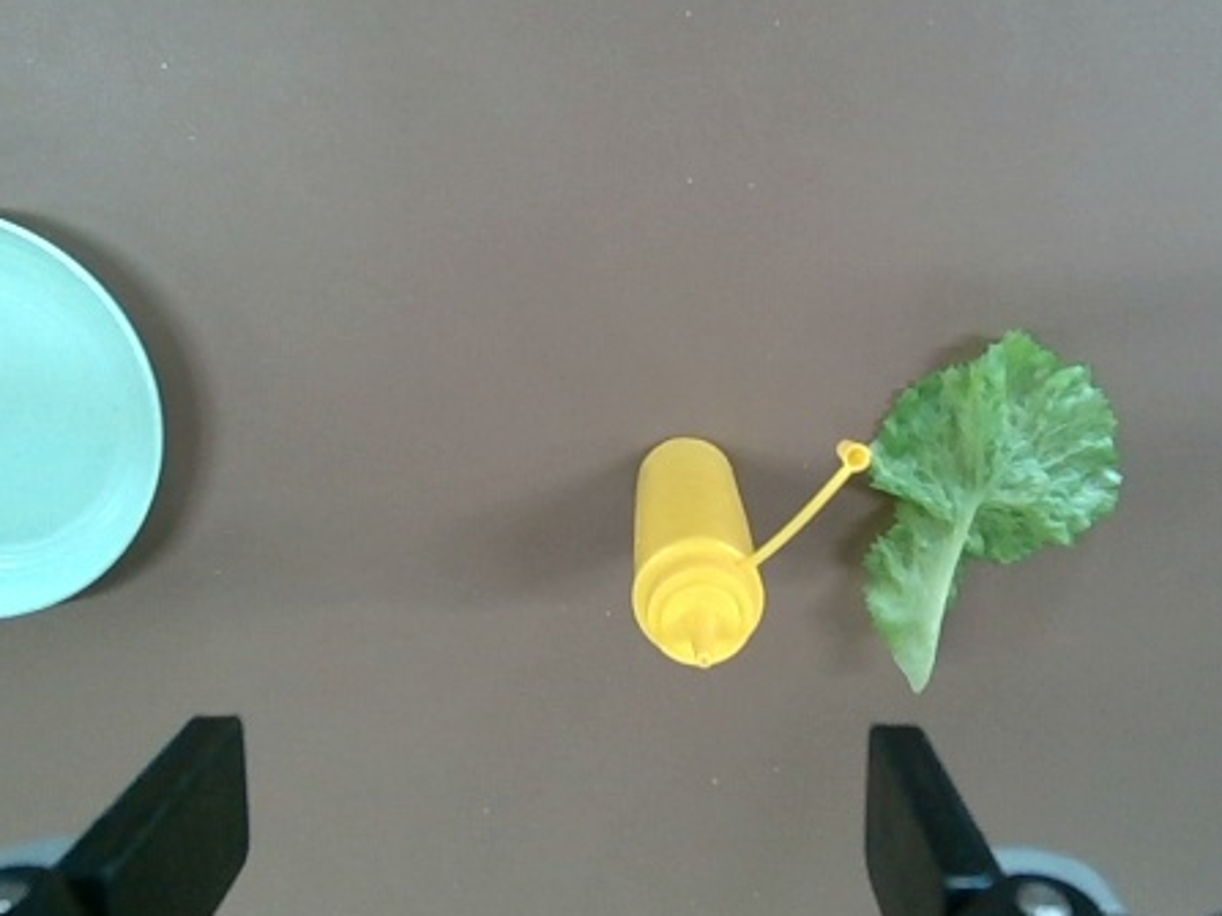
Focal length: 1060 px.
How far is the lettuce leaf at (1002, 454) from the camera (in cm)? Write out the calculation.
Physical size ≈ 14.4 cm
Edges: (868, 582), (1089, 373)
Size in pixels = √((1089 − 868)² + (582 − 373)²) = 304 px
Depth = focal length × physical size ÷ size in pixels = 1060 × 14.4 ÷ 304 = 50.2 cm
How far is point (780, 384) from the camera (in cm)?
51.0
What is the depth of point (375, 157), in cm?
48.7
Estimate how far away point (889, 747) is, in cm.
13.8
